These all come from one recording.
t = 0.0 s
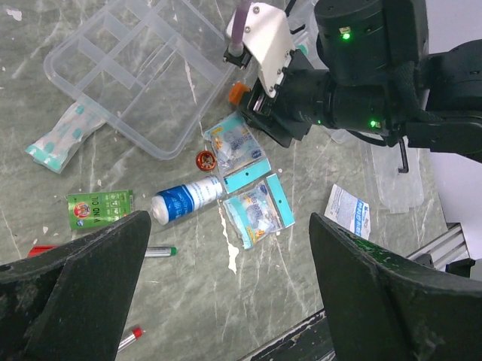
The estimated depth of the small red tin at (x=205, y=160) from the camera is 38 centimetres.
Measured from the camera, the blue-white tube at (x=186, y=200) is 33 centimetres away.
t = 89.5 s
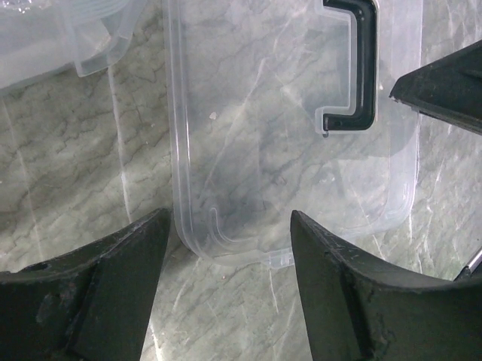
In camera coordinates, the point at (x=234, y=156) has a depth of 17 centimetres.
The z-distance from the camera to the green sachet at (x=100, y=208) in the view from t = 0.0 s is 29 centimetres.
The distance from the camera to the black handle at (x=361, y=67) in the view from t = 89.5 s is 18 centimetres.
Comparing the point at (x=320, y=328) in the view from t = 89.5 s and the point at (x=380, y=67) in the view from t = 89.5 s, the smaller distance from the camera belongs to the point at (x=320, y=328) in the view from t = 89.5 s.
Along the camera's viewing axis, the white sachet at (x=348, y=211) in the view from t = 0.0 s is 50 centimetres out.
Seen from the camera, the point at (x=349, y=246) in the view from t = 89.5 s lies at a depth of 10 centimetres.
